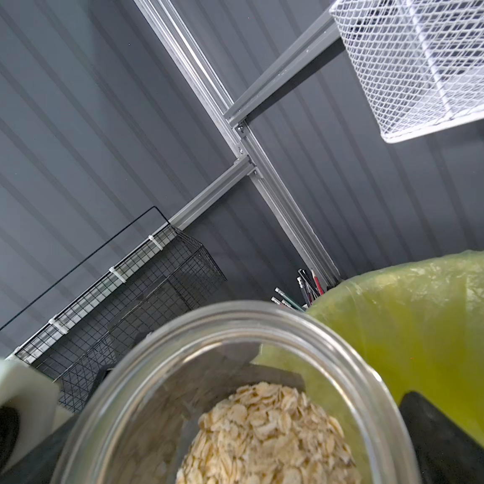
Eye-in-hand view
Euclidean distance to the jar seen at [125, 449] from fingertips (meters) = 0.04
